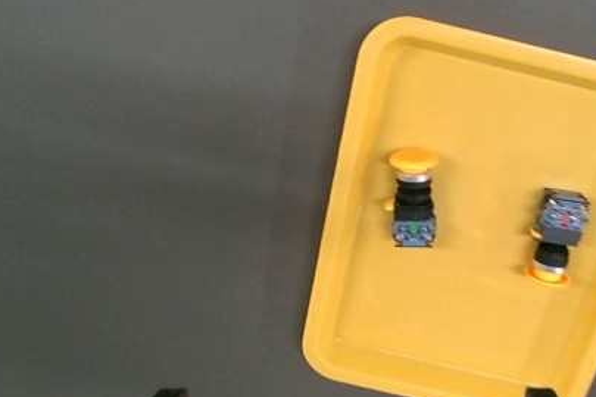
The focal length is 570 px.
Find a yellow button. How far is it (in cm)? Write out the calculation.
Location: (414, 161)
Edge pixels: (390, 161), (437, 161)
Apparent span = 437 - 390 = 47 px
Actual span ≈ 3.8 cm
Depth = focal length * actual span / apparent span = 570 * 3.8 / 47 = 46.1 cm
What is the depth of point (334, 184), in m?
0.476
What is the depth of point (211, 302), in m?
0.550
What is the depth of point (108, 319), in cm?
56.6
